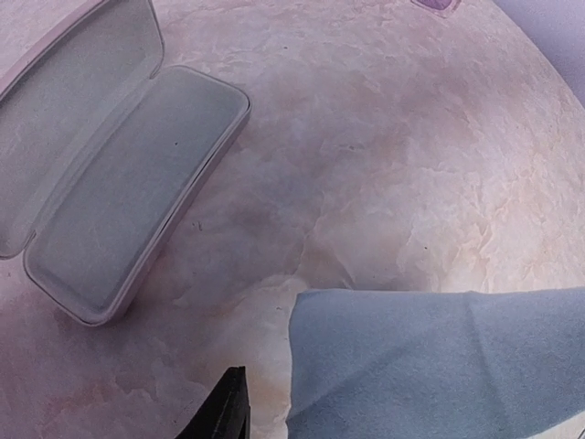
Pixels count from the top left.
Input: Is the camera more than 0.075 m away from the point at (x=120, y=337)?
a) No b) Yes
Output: b) Yes
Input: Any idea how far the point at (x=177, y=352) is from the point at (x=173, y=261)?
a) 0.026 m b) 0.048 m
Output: b) 0.048 m
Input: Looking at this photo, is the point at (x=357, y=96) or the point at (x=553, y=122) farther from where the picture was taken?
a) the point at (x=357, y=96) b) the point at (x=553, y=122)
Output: b) the point at (x=553, y=122)
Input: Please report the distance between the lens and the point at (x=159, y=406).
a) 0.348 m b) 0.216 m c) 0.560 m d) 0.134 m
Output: d) 0.134 m
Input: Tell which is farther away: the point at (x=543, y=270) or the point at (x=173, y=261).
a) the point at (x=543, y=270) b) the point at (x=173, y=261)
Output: a) the point at (x=543, y=270)
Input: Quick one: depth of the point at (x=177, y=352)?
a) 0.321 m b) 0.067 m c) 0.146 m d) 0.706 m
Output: c) 0.146 m
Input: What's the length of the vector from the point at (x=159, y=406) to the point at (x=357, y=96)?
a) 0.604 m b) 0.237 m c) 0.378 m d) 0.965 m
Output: b) 0.237 m
